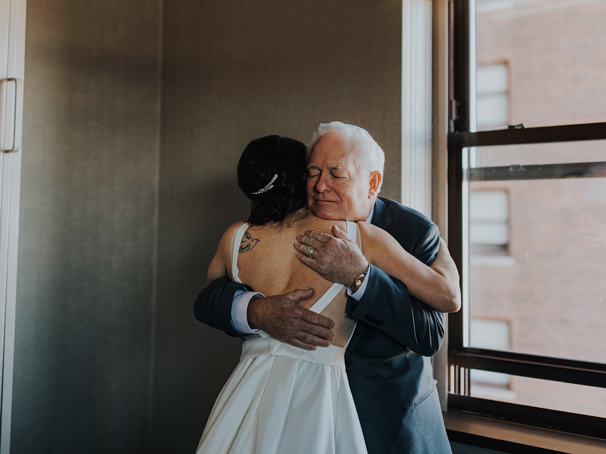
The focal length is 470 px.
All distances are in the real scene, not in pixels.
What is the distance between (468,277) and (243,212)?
1.08 m

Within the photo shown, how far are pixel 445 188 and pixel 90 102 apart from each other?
172cm

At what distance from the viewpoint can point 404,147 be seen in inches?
72.5

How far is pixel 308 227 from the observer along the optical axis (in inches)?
52.9

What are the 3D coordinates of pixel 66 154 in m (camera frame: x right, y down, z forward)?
(-1.10, -0.34, 2.19)

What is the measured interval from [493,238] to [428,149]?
47 cm

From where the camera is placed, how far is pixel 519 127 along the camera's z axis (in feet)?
6.28

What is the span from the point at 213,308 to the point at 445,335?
1069mm

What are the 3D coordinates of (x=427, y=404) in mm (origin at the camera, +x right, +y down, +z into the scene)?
(368, 524, 1378)

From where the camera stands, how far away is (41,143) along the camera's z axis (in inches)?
83.2

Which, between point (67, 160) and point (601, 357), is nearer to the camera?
point (601, 357)

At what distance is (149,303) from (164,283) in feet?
0.45

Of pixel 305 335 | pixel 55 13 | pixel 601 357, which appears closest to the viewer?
pixel 305 335

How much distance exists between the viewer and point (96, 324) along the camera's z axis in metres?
2.32

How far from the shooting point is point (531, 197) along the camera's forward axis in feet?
6.22

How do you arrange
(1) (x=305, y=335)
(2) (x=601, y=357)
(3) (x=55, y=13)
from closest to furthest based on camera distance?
1. (1) (x=305, y=335)
2. (2) (x=601, y=357)
3. (3) (x=55, y=13)

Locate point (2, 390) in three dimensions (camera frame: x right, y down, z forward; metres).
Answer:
(-1.15, 0.63, 1.82)

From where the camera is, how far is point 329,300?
1.28m

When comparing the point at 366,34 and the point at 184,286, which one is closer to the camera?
the point at 366,34

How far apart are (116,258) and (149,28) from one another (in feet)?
4.12

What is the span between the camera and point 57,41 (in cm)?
217

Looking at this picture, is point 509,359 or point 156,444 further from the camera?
point 156,444

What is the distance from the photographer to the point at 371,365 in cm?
133
